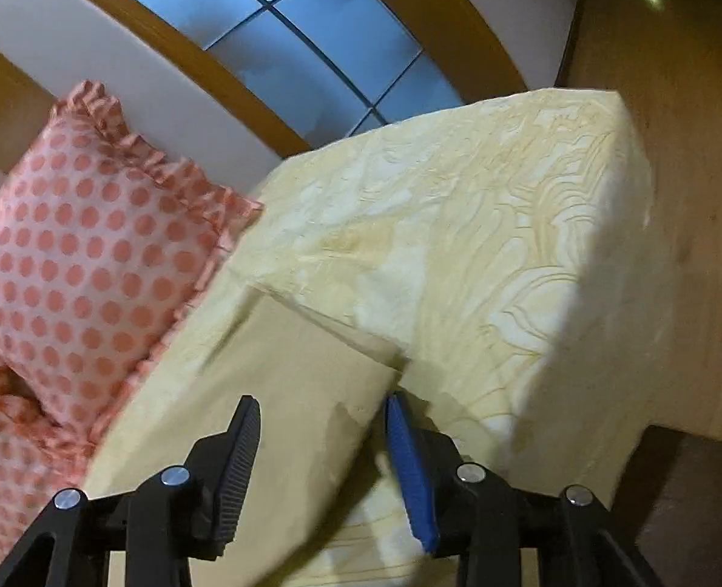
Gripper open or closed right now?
Open

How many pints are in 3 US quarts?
There are 6 US pints in 3 US quarts.

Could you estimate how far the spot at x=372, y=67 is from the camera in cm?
120.4

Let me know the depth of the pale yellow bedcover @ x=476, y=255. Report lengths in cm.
15.5

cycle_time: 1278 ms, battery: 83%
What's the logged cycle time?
1278 ms

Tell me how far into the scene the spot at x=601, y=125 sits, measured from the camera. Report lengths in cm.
14.0

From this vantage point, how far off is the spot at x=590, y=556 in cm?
4.8

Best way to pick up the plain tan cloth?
Pinch an edge and lift gently

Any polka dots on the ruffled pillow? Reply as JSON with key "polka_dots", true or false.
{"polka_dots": true}

